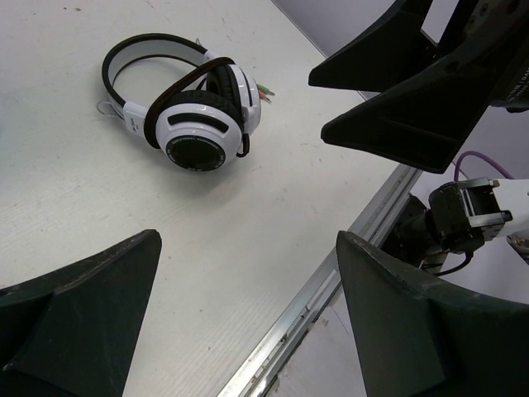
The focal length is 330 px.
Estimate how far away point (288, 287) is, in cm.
40.0
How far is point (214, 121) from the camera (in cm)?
33.9
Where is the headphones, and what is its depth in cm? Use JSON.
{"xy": [201, 126], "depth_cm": 33.7}
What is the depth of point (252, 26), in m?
0.603
